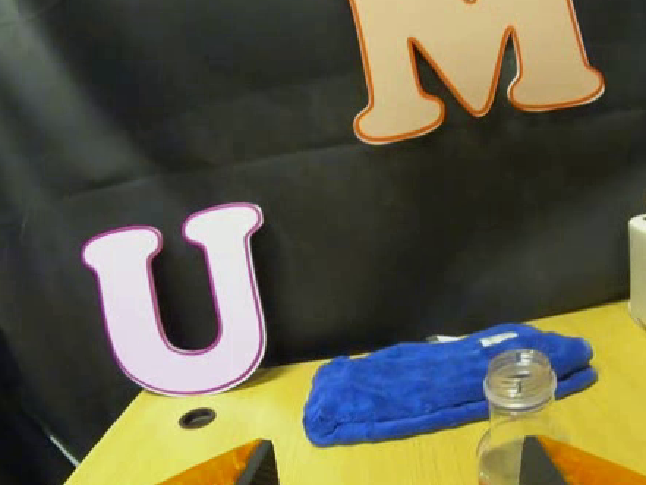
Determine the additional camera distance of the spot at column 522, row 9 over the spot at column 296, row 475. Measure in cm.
9.8 cm.
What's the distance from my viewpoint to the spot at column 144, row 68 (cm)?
57.7 cm.
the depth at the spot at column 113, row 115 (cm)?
59.6 cm.
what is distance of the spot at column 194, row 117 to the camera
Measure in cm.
58.4 cm.
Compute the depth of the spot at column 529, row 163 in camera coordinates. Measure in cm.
55.4 cm.
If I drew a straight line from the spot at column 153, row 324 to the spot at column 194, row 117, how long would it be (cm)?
31.5 cm.
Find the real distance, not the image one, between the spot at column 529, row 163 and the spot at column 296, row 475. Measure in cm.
49.7 cm.
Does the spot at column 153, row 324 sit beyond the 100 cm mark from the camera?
Nope.
